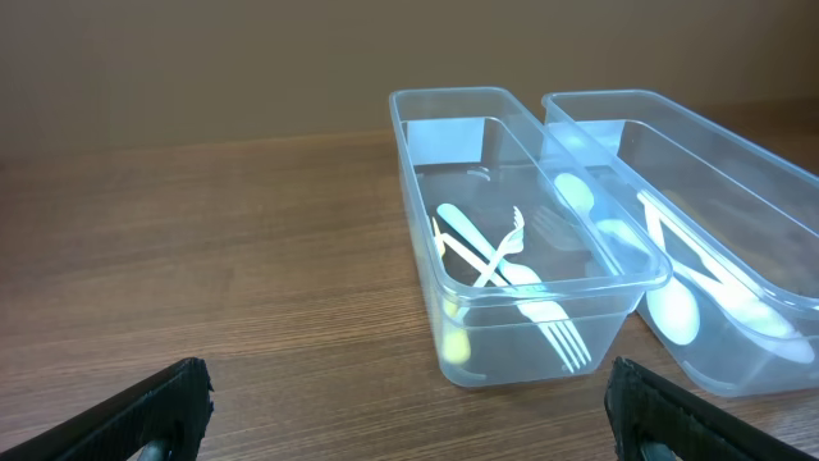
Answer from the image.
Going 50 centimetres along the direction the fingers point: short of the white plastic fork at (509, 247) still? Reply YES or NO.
NO.
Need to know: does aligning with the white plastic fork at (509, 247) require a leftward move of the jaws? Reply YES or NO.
NO.
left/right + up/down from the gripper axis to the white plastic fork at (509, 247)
Right: 9.3 centimetres; down: 11.3 centimetres.
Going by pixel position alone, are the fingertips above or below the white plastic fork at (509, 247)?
Below.
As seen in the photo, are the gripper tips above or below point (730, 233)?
Below.
